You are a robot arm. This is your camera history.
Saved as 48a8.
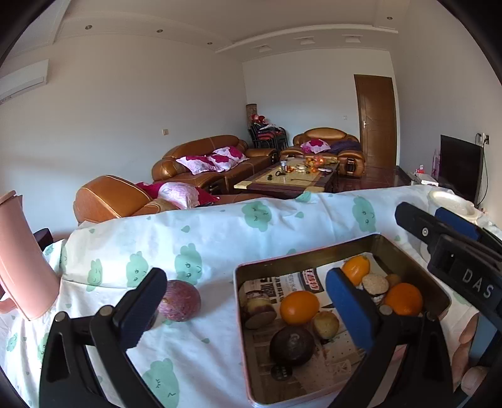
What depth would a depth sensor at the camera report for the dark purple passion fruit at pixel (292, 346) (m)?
0.13
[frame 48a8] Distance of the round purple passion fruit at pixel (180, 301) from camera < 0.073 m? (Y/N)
N
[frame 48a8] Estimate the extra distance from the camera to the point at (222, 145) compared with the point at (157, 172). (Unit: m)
0.87
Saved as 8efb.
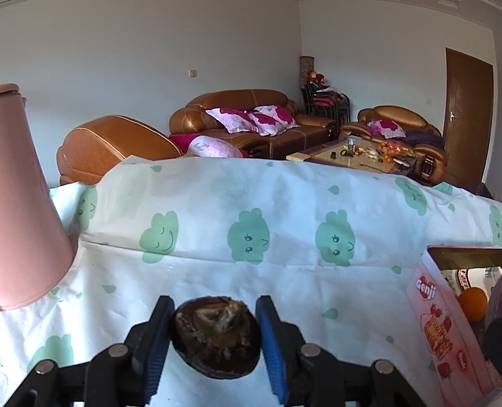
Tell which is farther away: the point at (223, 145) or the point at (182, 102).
point at (182, 102)
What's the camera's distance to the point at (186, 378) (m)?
0.13
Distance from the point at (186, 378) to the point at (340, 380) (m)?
0.11
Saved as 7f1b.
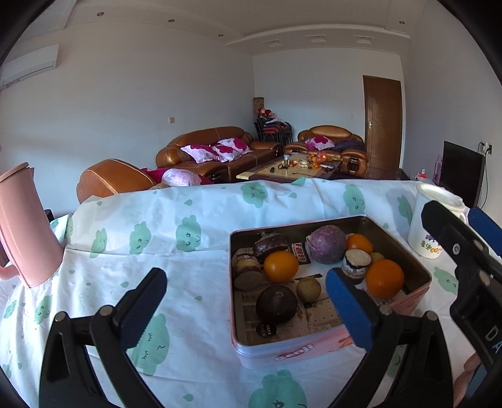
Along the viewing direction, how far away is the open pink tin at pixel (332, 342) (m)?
0.11
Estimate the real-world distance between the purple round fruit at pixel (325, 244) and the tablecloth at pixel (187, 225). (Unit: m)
0.21
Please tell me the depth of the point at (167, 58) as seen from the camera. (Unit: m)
2.05
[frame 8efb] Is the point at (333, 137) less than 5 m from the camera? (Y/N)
Y
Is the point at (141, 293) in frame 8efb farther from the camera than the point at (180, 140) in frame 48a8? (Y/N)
N
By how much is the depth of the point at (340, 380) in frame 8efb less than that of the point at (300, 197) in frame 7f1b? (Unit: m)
0.24
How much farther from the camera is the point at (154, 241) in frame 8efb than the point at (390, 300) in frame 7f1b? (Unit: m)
0.11
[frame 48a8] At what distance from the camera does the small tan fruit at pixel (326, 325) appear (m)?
0.14
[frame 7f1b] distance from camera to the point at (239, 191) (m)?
0.32
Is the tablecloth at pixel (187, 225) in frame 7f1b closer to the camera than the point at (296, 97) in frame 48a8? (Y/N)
Y
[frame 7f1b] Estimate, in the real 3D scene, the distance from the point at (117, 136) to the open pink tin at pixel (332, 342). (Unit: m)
2.66
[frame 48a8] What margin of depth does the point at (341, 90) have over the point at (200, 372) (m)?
3.04
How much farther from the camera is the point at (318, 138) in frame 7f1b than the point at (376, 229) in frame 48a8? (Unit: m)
3.04
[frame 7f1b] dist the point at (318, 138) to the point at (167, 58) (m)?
3.05
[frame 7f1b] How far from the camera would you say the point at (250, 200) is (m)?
0.30
